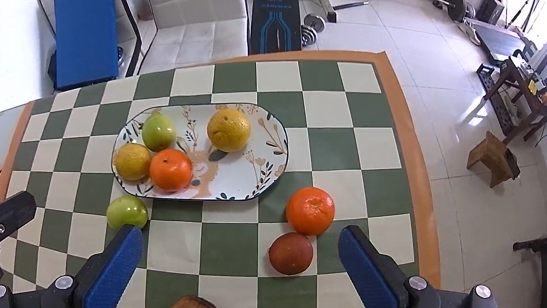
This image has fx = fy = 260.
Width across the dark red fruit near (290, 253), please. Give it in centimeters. Roughly 6 centimeters.
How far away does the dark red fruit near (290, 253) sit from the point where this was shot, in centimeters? Roughly 29 centimeters.
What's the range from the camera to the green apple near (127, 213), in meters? Roughly 0.33 meters.
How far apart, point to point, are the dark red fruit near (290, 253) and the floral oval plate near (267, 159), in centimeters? Roughly 15 centimeters.
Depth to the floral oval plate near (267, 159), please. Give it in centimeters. Roughly 39 centimeters.
